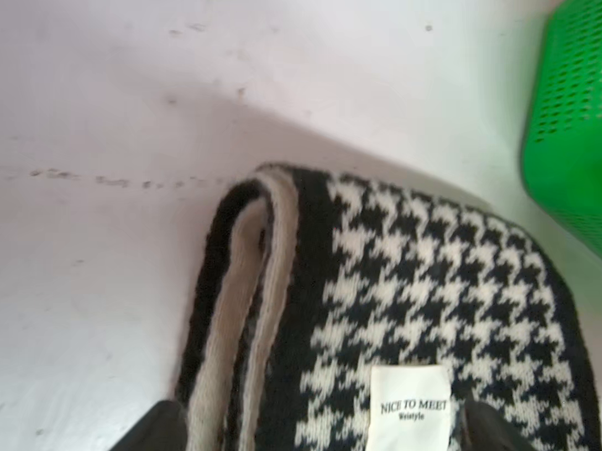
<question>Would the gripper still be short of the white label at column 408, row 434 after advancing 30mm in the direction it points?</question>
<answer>Yes</answer>
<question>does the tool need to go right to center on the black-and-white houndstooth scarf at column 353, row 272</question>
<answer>Yes</answer>
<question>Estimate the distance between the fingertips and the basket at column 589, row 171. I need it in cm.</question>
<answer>26</answer>
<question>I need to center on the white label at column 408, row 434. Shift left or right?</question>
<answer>right</answer>
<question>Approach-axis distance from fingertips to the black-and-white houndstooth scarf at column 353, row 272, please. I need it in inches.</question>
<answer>3</answer>
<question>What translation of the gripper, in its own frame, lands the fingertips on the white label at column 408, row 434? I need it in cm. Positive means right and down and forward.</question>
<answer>(5, 9, 6)</answer>
